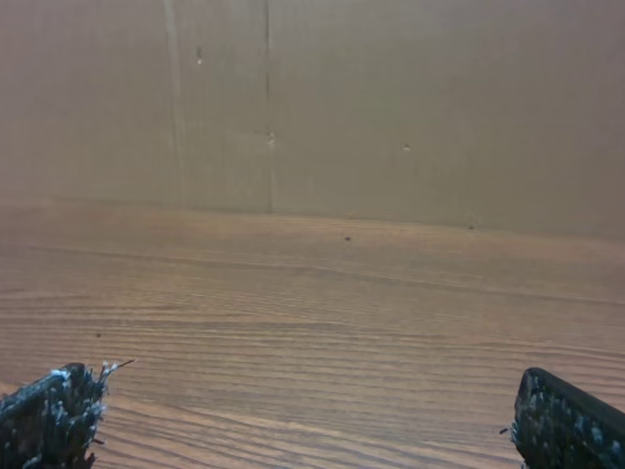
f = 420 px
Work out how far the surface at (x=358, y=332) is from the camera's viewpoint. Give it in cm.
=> 40.0
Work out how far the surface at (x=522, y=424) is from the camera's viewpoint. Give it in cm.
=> 9.2
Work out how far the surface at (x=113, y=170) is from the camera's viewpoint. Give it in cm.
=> 67.8
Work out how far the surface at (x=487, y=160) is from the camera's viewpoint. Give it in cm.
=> 57.6
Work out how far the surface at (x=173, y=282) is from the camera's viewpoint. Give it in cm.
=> 48.0
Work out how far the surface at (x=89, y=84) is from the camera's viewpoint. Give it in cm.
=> 62.8
